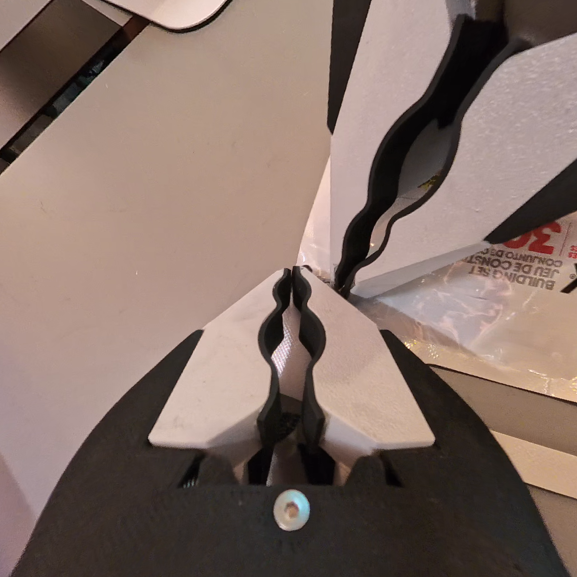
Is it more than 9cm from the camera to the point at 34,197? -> Yep.
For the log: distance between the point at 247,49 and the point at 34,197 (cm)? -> ~17.7cm.
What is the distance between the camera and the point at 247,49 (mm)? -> ~207mm.
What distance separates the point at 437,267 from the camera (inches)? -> ~3.7in.
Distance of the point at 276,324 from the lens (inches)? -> ~4.0in.
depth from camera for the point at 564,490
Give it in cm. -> ~10.2cm.
